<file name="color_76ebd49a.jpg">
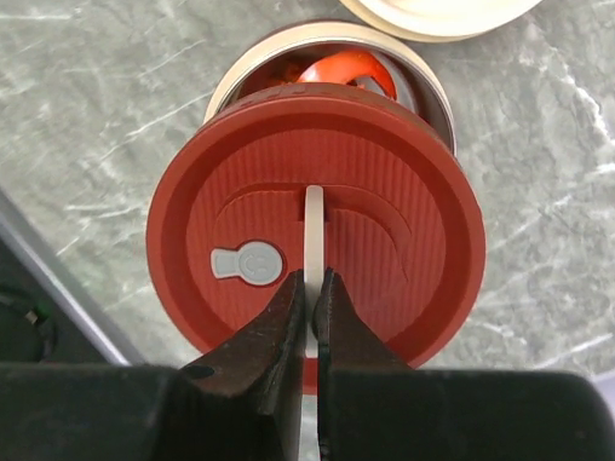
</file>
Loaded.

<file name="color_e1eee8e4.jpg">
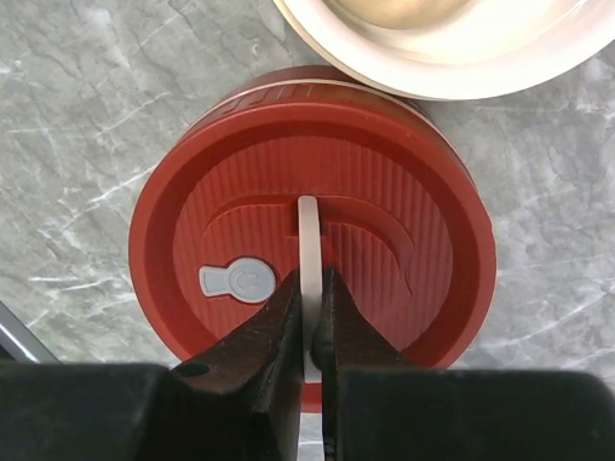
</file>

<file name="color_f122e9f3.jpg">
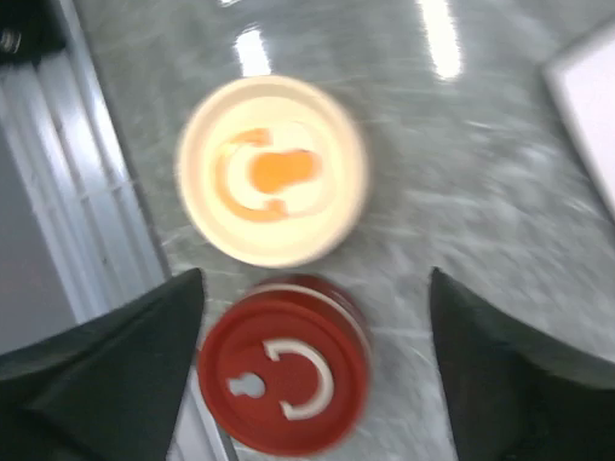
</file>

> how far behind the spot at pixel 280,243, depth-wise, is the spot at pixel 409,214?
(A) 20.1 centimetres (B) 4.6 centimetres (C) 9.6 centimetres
(B) 4.6 centimetres
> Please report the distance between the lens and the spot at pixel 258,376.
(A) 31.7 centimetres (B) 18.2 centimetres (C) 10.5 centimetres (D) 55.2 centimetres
(A) 31.7 centimetres
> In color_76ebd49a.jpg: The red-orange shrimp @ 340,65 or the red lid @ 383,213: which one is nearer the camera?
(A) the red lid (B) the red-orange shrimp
(A) the red lid
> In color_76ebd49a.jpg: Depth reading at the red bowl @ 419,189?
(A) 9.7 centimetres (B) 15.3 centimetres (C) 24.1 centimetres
(B) 15.3 centimetres
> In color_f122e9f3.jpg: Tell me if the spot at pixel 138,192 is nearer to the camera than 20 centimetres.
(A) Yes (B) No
(B) No
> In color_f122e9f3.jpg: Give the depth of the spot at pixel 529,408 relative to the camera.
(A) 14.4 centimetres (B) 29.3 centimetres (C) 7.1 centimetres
(C) 7.1 centimetres
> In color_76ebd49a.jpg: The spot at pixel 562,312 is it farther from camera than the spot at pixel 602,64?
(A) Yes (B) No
(A) Yes
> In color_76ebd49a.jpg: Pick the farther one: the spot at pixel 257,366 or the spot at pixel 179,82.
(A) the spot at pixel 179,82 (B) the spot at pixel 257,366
(A) the spot at pixel 179,82
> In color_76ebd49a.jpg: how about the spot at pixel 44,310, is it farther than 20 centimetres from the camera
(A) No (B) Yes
(B) Yes
